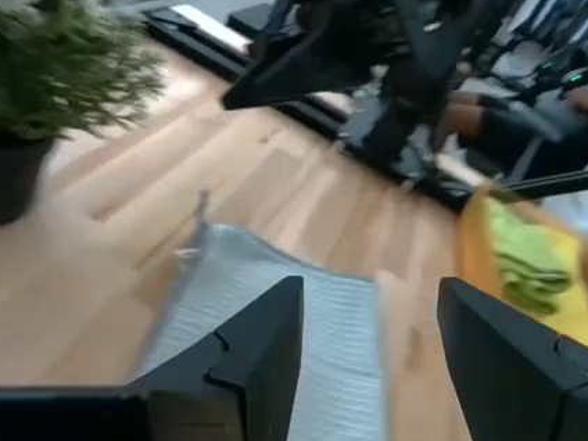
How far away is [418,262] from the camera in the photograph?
49.4 centimetres

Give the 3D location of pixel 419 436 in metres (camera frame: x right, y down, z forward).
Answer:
(0.094, 0.160, 0.324)

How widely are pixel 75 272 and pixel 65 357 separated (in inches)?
2.57

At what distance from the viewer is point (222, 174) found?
1.551 ft

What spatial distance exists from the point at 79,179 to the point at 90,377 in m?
0.181

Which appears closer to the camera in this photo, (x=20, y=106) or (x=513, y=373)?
(x=513, y=373)

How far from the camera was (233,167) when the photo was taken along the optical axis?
0.490 meters

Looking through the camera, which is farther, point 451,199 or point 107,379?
point 451,199

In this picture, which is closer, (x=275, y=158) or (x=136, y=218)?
(x=136, y=218)

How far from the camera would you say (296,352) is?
9.3cm

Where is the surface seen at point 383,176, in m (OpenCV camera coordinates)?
(0.126, -0.061, 0.617)

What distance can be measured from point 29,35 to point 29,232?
6.34 inches

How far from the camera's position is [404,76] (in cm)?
55.5

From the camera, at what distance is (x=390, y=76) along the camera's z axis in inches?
22.50

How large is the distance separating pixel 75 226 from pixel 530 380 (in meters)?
0.346

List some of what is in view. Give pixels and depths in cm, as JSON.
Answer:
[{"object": "cloth", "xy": [323, 341], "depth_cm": 35.7}]

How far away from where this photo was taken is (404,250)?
50.2 centimetres

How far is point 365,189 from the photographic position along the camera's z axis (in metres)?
0.573
